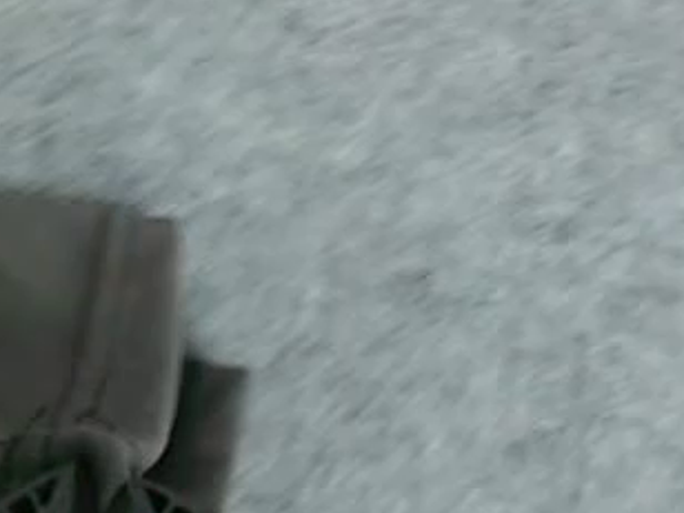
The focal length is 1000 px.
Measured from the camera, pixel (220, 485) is 22.5 cm away.
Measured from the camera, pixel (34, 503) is 11.3 cm away.
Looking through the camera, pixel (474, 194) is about 27.4 cm away.
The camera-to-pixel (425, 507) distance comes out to 24.3 cm.
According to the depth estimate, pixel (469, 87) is 28.4 cm from the camera.
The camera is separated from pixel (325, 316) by 25.4 cm.
